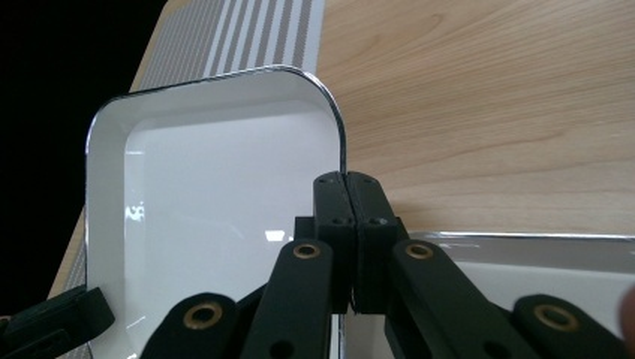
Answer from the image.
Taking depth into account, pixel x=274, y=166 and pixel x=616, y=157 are 14.1 centimeters apart.
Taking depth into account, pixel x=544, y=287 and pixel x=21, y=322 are 23.2 centimeters apart.
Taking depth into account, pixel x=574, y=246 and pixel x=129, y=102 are 21.9 centimeters apart.
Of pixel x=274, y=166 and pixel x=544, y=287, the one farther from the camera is pixel x=274, y=166.
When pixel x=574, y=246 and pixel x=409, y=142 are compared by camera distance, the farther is pixel x=409, y=142.
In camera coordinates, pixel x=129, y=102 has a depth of 17.8 centimeters.
